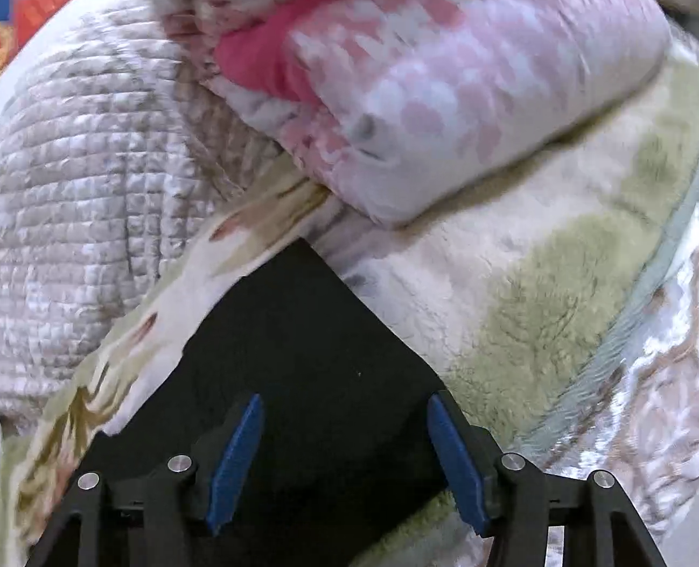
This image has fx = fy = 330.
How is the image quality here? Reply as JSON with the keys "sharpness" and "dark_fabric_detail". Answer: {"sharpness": "somewhat soft", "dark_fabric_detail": "low"}
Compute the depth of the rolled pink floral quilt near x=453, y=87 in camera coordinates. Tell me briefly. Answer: About 12.8 cm from the camera.
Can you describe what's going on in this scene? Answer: A gripper with dark jaws and blue pads is positioned over a piece of black fabric lying on soft, patterned bedding. Behind it are a bundled pink and white floral cover and a pale quilted textile. A strip of shinier, patterned fabric shows on the right.
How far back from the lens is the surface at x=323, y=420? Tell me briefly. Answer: Maybe 12.8 cm.
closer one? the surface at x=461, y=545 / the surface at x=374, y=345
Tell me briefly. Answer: The surface at x=461, y=545 sits closer.
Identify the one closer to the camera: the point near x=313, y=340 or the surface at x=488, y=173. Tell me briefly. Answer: The point near x=313, y=340, by the look of it.
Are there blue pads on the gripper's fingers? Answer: Yes, there are.
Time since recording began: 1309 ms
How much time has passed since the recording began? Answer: 1309 ms have passed since the recording began.
